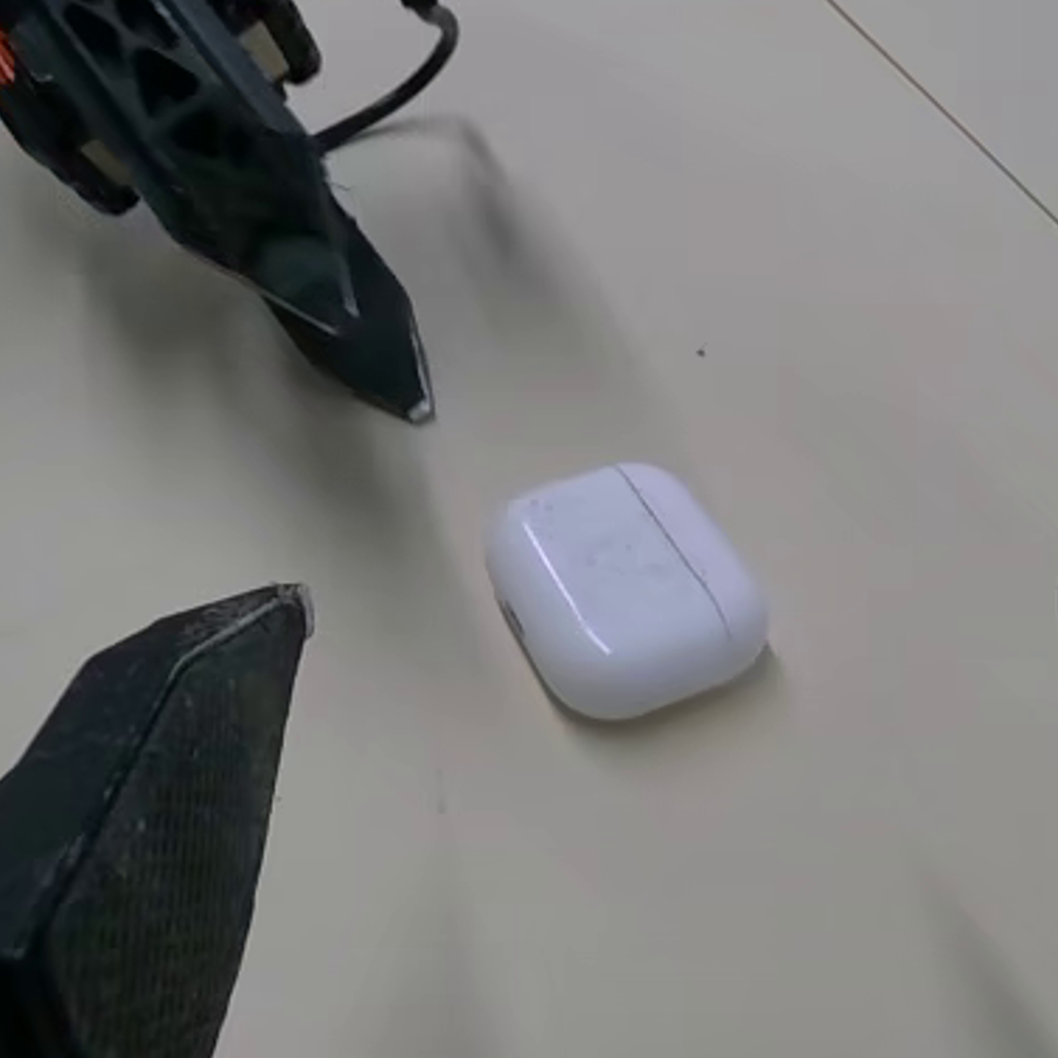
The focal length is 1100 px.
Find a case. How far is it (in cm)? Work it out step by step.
Position in the image: (627, 587)
Edge pixels: (519, 641), (725, 538)
Size in pixels = sqrt((725 - 519)**2 + (641 - 538)**2) = 230 px
Physical size ~ 4.7 cm
Distance = focal length * physical size / size in pixels = 1100 * 4.7 / 230 = 22.5 cm
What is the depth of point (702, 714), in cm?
21.3
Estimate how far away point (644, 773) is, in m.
0.203
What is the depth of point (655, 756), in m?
0.206
